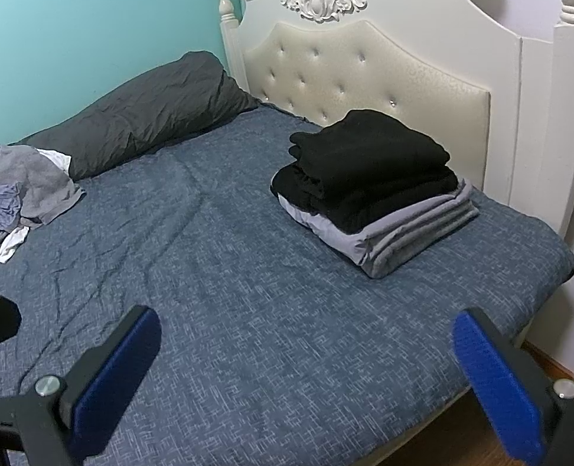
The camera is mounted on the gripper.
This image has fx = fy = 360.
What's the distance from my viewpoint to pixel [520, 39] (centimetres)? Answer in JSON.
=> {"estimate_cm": 45.4}
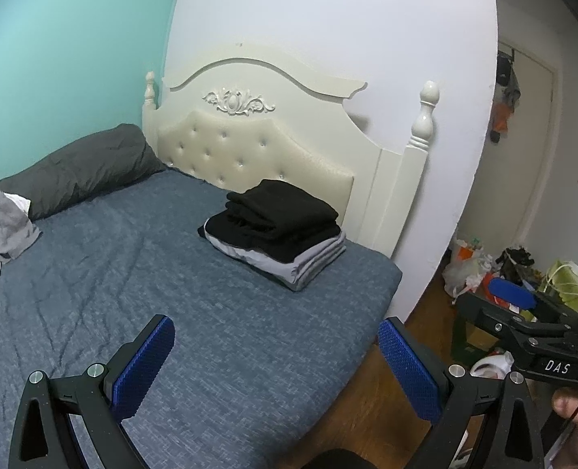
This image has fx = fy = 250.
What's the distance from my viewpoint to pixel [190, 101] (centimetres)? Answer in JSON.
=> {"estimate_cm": 98.3}
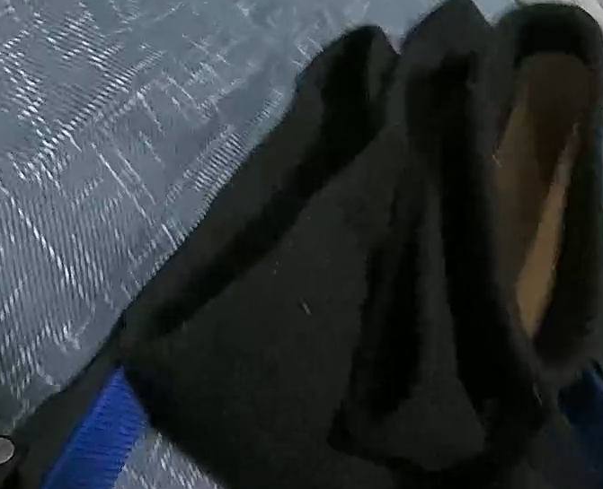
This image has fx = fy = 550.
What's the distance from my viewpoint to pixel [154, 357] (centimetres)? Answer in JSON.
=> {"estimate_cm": 10.1}
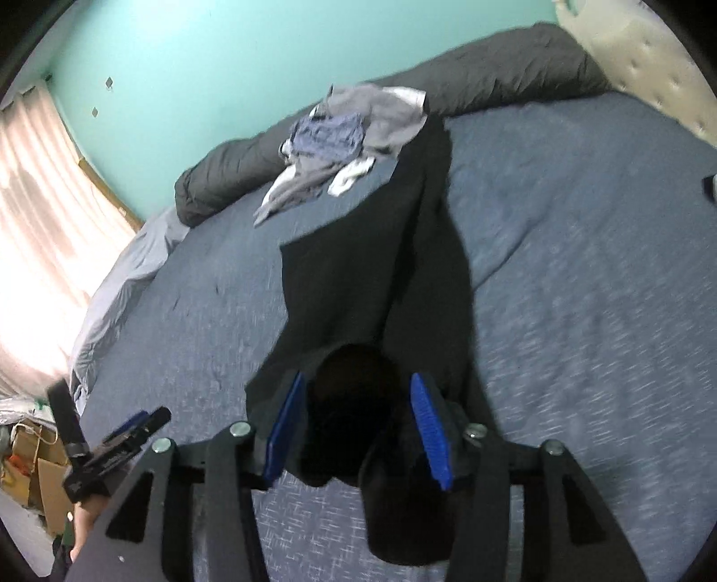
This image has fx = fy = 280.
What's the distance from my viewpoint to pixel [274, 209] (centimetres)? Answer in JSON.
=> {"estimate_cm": 68.3}
